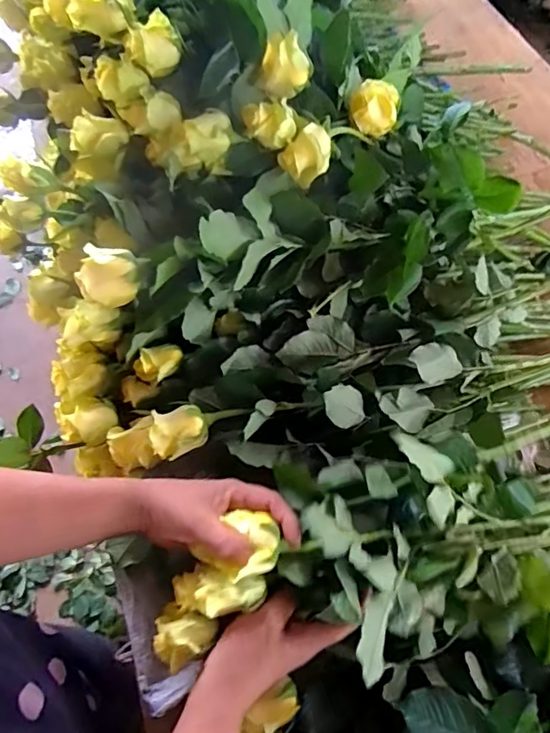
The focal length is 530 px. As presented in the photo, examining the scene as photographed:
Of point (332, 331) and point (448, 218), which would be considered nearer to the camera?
point (332, 331)

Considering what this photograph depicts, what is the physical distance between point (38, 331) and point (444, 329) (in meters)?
1.374

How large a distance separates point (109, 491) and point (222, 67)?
1.194 feet

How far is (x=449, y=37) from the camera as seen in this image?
96.9 cm

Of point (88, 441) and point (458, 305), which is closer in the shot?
point (88, 441)

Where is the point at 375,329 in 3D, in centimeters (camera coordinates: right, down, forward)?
(10.5, -3.9, 55.3)

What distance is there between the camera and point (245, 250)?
17.97 inches

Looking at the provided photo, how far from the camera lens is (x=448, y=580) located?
403mm

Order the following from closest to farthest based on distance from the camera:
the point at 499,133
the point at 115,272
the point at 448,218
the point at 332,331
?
the point at 115,272
the point at 332,331
the point at 448,218
the point at 499,133

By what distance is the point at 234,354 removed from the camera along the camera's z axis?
46.9 centimetres

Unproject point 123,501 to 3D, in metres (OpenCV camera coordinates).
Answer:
(-0.114, 0.101, 0.396)

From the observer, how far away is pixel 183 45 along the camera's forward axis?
0.480 m

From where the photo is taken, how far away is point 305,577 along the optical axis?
379 mm

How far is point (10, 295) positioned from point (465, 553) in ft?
5.448

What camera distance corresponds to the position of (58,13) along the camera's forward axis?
1.676ft

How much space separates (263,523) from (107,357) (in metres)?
0.231

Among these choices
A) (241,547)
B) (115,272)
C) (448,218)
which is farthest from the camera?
(448,218)

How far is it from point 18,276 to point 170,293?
146.6 centimetres

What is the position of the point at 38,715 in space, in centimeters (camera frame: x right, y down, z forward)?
(-12.9, 19.0, 28.8)

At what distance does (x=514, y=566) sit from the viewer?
41.8 centimetres

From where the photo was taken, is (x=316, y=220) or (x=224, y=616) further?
(x=316, y=220)

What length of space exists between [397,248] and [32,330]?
52.89 inches

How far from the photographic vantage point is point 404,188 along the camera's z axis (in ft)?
1.917
